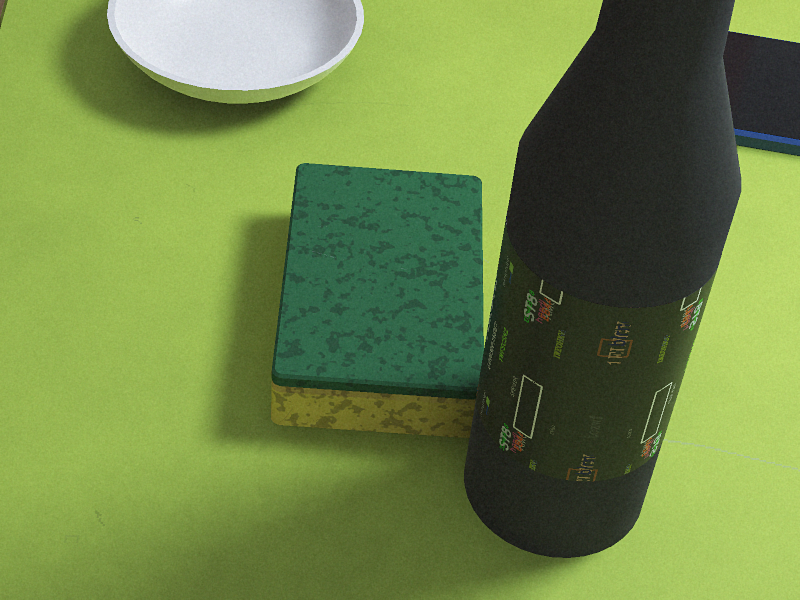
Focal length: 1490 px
Input: Report the point-to-point distance between the bowl near <236, 44> and point <462, 204>.
Options: 33 centimetres | 15 centimetres | 49 centimetres | 23 centimetres
Output: 15 centimetres
Input: Report the point-to-point distance between point <634, 518> and the sponge near <381, 302>.
Options: 11 centimetres | 47 centimetres | 18 centimetres | 29 centimetres
Output: 11 centimetres
Input: Report the point-to-point distance between point <492, 262> and point <610, 85>.
Options: 21 centimetres | 42 centimetres
Output: 21 centimetres
Input: Report the point-to-point distance between point <644, 262> and point <322, 224>.
Options: 8 centimetres | 27 centimetres | 18 centimetres | 12 centimetres
Output: 18 centimetres
Input: Estimate the distance between the camera and the sponge near <381, 302>.
Options: 128 centimetres | 51 centimetres | 203 centimetres | 81 centimetres
Output: 51 centimetres
